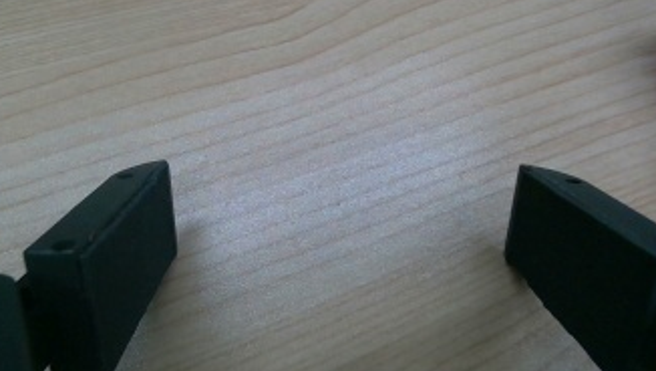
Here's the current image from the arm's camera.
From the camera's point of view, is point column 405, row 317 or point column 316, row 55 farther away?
point column 316, row 55
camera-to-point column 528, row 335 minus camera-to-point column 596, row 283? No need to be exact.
1 inch
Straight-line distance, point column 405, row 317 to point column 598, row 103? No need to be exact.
3 inches
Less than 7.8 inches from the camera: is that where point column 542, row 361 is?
yes
